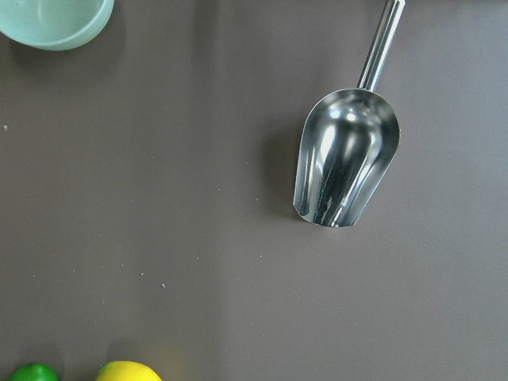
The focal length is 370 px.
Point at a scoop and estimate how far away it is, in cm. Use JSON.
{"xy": [345, 154], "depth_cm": 38.9}
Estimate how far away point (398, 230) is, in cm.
40.7
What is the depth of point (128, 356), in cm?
40.8
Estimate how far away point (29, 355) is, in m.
0.410
